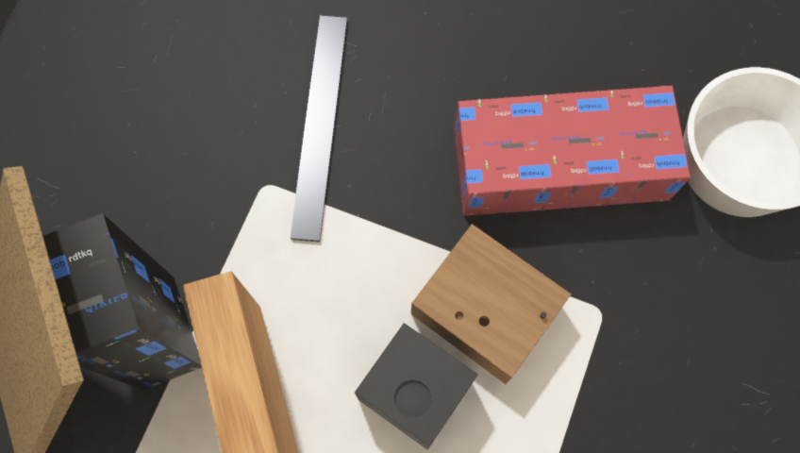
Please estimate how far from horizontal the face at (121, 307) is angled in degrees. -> 0
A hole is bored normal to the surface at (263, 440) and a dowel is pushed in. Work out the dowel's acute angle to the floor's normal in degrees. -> 0
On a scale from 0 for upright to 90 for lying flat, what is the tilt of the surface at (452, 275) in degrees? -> 90
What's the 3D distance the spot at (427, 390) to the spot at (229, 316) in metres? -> 0.15
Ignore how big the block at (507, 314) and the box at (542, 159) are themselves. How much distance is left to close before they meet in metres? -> 0.02
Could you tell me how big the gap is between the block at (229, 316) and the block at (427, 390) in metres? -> 0.05
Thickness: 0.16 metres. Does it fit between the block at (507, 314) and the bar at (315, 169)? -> No
